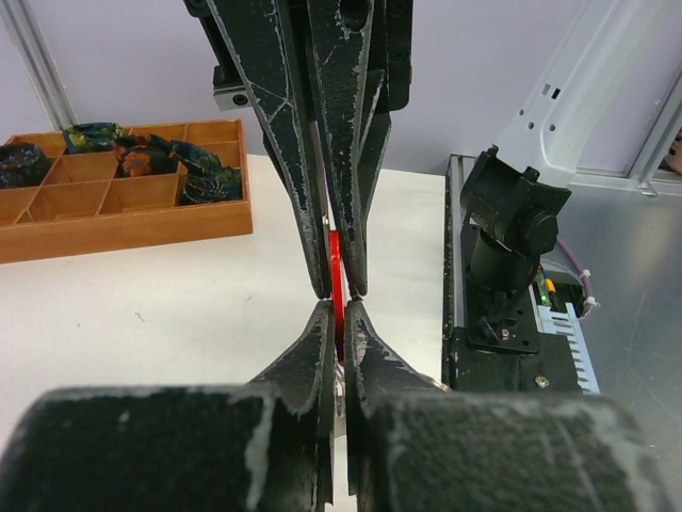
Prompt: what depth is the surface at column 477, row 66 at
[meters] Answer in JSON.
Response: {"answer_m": 0.619}

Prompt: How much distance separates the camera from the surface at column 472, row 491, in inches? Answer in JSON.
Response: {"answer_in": 1.1}

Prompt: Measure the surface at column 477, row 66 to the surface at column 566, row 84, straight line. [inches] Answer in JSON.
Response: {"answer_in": 13.1}

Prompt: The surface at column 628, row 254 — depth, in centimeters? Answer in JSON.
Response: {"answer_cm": 51.6}

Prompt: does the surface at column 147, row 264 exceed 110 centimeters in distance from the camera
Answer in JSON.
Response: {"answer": false}

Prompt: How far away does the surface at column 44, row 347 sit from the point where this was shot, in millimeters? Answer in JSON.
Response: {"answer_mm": 394}

